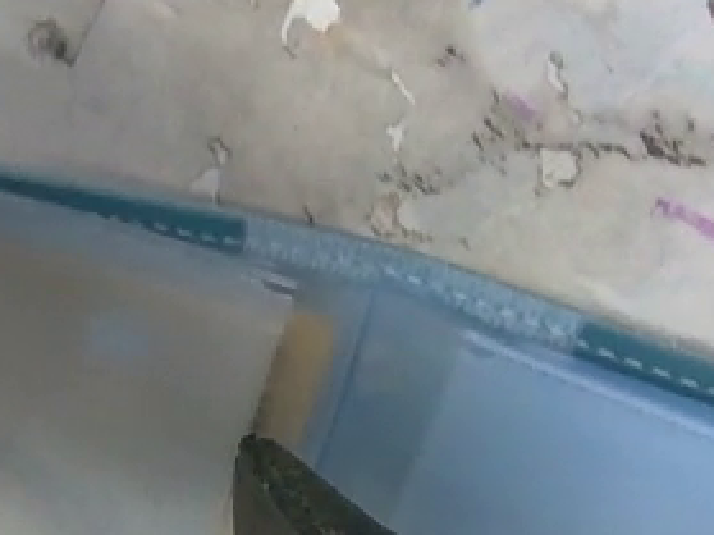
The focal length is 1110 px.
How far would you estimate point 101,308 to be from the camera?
14.4 cm

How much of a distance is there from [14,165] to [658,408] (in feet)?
0.30

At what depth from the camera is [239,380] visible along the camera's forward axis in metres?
0.15

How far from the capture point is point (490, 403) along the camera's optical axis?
14.6 centimetres

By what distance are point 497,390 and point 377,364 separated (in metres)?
0.01

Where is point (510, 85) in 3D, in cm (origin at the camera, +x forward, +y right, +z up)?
(13.9, 1.7, 2.1)

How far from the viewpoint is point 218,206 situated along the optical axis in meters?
0.15

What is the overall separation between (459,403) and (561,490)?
1.6 cm

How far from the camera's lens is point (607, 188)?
5.50 inches

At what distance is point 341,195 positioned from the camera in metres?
0.15

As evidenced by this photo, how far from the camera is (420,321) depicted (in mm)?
145

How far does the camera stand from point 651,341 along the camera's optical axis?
0.14 metres

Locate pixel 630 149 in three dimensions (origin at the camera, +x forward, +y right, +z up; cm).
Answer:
(13.8, 3.0, 1.3)

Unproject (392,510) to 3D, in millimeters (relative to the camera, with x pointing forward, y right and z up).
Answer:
(152, 4, -32)

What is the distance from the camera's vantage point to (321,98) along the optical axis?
0.14 m

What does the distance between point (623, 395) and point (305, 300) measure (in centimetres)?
3.9

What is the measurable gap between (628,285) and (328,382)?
0.123ft
